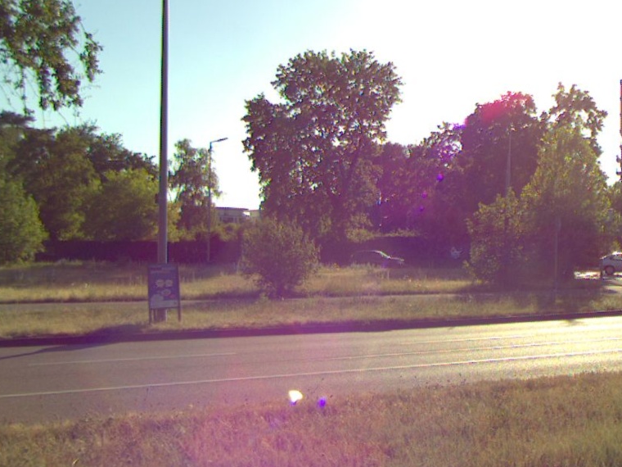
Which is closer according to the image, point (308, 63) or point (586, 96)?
point (586, 96)

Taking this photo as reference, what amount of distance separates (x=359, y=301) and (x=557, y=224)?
62.1 ft

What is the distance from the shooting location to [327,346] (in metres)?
12.5

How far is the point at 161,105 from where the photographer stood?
17.1 m

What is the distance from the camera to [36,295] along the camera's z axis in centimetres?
2227

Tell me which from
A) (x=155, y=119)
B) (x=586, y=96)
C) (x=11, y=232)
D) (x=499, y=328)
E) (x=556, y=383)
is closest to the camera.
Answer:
(x=556, y=383)

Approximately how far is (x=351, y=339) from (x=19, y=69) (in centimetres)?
935

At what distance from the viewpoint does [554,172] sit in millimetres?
37804

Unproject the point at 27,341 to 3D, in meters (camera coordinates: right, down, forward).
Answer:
(-4.63, 1.72, 13.93)

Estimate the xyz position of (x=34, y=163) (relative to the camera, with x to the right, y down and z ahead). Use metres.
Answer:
(-25.09, -6.16, 77.39)

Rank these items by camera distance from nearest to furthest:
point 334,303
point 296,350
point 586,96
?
point 296,350 → point 334,303 → point 586,96

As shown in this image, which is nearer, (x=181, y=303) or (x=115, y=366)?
(x=115, y=366)

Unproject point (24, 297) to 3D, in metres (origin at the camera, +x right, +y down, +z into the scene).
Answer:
(-7.22, 1.58, 21.49)

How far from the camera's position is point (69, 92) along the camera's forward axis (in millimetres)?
16069

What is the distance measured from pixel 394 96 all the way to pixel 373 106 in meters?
3.34

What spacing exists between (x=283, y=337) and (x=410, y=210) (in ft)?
190

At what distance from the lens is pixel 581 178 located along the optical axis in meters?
36.5

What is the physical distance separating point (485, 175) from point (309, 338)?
194 feet

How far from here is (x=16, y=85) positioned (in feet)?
55.7

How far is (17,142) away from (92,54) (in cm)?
6446

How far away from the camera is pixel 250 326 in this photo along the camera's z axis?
16.3 metres

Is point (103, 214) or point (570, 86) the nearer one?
point (570, 86)

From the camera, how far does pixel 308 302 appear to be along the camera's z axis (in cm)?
1966
